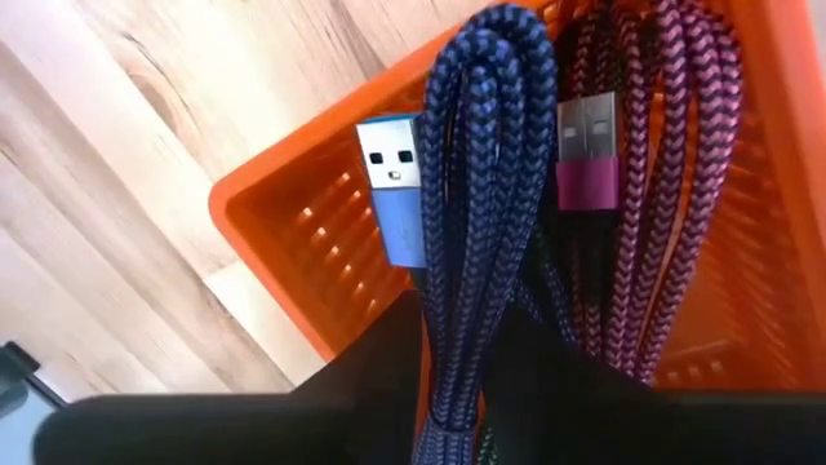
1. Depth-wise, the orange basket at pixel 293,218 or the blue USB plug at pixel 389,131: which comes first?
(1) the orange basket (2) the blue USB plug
(2) the blue USB plug
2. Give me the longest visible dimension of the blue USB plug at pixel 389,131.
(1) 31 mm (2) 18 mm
(1) 31 mm
